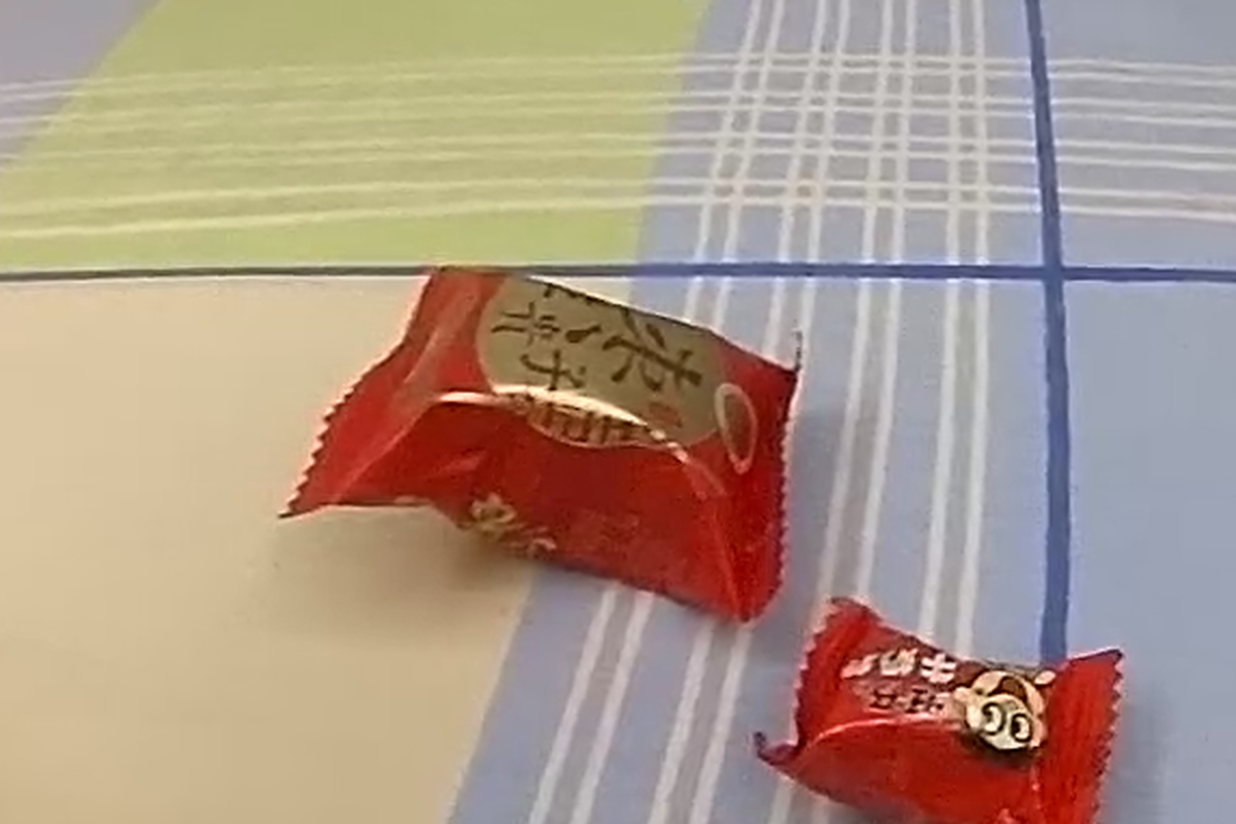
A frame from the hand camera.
Question: Which horizontal direction does the large red packet take toward the small red candy in this image, right or left?
Answer: right

Question: Relative to the photo, should the large red packet be pushed down or up so it arrives at the small red candy?
Answer: down

Question: Is a finger opening of 0.09 m wide enough for the large red packet? Return a boolean.
Answer: true

